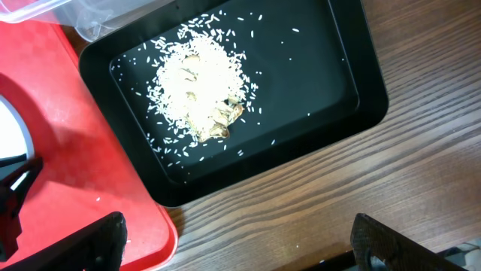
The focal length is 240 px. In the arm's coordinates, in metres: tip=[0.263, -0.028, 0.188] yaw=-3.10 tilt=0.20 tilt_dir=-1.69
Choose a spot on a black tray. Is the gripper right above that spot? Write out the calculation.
Black tray: pixel (321, 97)
Spot straight below the gripper: (233, 126)
Error right in the image ≈ 0.099 m
Error up in the image ≈ 0.034 m
Image right, in the arm's axes = (cos(yaw), sin(yaw)) = (cos(-3.10), sin(-3.10)) = (-0.999, -0.042)
Image up, in the arm's axes = (-sin(yaw), cos(yaw)) = (0.042, -0.999)
Move = error right × image right + error up × image up = 0.099 × (-0.999, -0.042) + 0.034 × (0.042, -0.999) = (-0.097, -0.038) m
Goal = tip + move = (0.263, -0.028) + (-0.097, -0.038) = (0.166, -0.066) m
Distance to move = √((-0.097)² + (-0.038)²) = 0.104 m
Lined up (within 0.02 m)? 0.104 ≥ 0.02, so no
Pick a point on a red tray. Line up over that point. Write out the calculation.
Red tray: pixel (87, 185)
Spot straight below the gripper: (233, 126)
Error right in the image ≈ -0.183 m
Error up in the image ≈ -0.075 m
Image right, in the arm's axes = (cos(yaw), sin(yaw)) = (cos(-3.10), sin(-3.10)) = (-0.999, -0.042)
Image up, in the arm's axes = (-sin(yaw), cos(yaw)) = (0.042, -0.999)
Move = error right × image right + error up × image up = -0.183 × (-0.999, -0.042) + (-0.075) × (0.042, -0.999) = (0.180, 0.083) m
Goal = tip + move = (0.263, -0.028) + (0.180, 0.083) = (0.443, 0.055) m
Distance to move = √(0.180² + 0.083²) = 0.198 m
Lined up before moving (within 0.02 m)? 0.198 ≥ 0.02, so no
